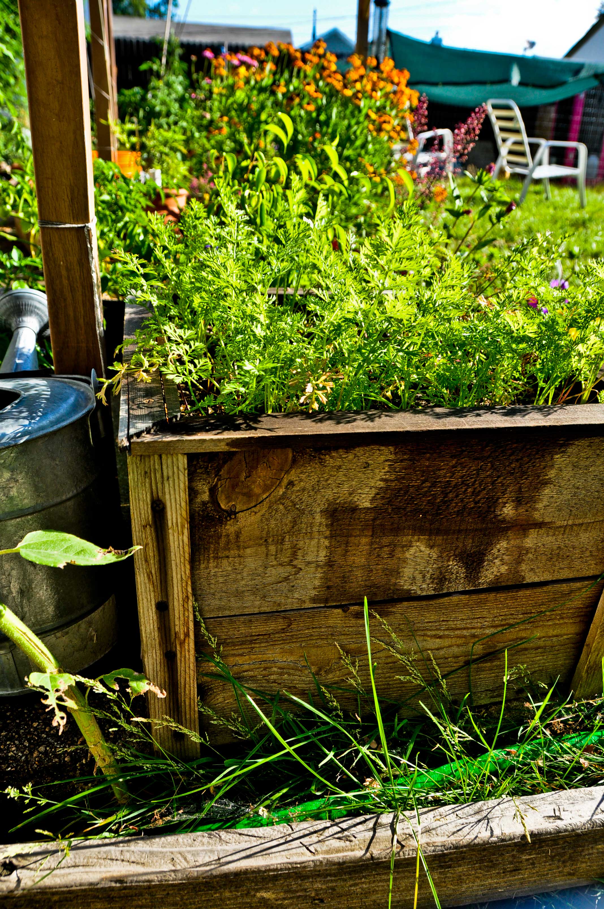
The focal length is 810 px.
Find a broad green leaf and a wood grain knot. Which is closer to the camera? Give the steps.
Broad green leaf: pixel (67, 550), depth ~ 93.1 cm
Wood grain knot: pixel (251, 478), depth ~ 103.1 cm
Compare the depths: 93.1 < 103.1
Closer: broad green leaf
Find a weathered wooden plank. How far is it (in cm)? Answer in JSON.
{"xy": [164, 593], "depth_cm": 105.6}
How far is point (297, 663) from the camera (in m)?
1.15
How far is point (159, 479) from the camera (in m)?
1.00
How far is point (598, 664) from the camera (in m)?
1.27
